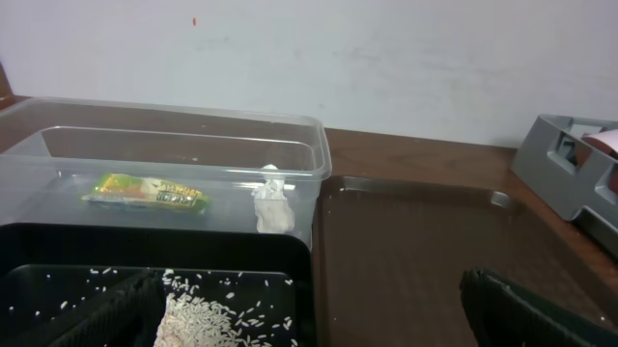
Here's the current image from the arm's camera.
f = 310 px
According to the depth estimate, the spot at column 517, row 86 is 573 mm from the camera.
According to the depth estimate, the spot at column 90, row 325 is 68 mm from the camera.
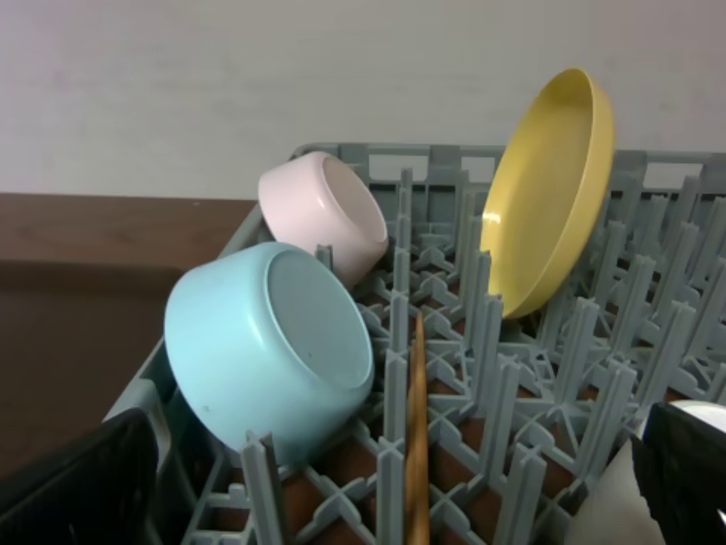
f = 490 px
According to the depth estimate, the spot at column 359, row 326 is 291 mm from the camera.
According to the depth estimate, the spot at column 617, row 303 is 409 mm from the camera.
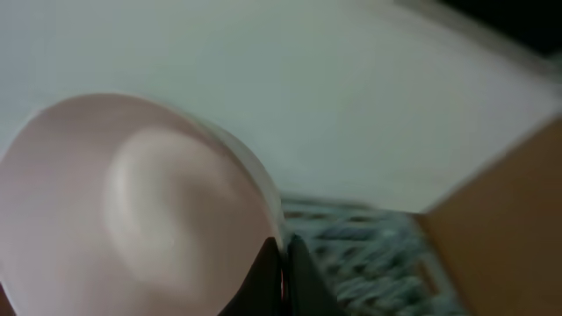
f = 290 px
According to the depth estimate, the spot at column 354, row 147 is 469 mm from the camera.
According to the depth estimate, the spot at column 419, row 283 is 449 mm from the camera.
